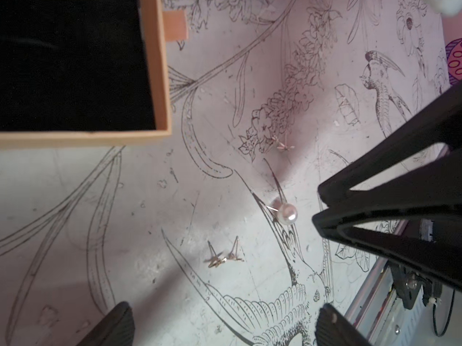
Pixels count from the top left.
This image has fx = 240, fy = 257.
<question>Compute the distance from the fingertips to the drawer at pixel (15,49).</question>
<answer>4.3 in</answer>
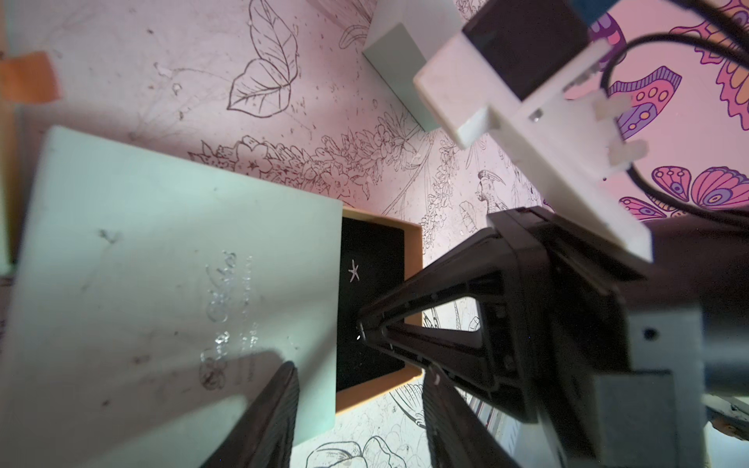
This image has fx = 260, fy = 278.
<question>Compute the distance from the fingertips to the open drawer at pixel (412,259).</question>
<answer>3.5 in</answer>
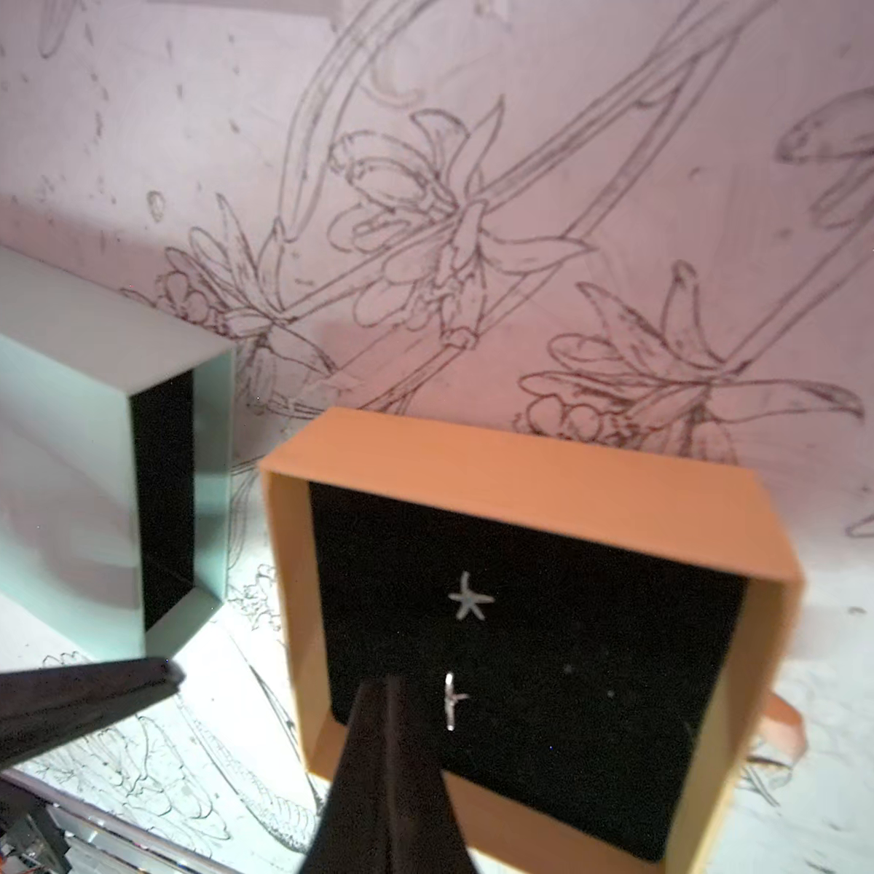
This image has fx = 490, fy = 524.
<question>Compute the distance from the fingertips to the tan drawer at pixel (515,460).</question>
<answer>2.0 in</answer>
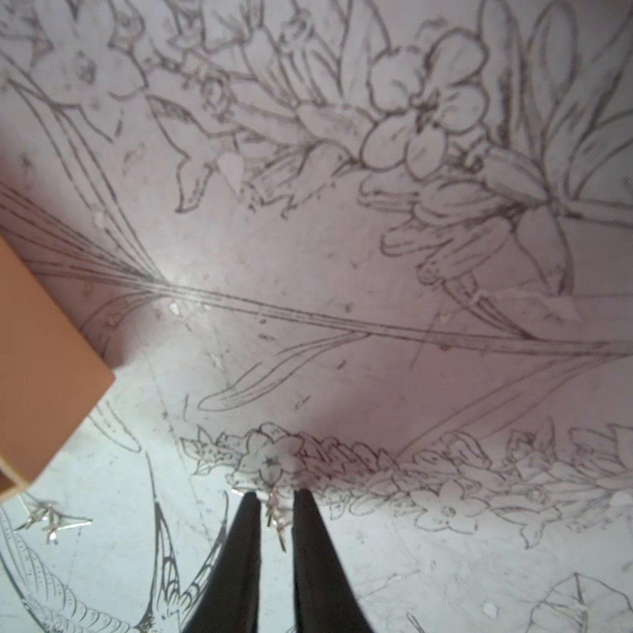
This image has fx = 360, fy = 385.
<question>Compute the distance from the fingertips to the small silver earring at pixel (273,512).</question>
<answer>0.6 in</answer>
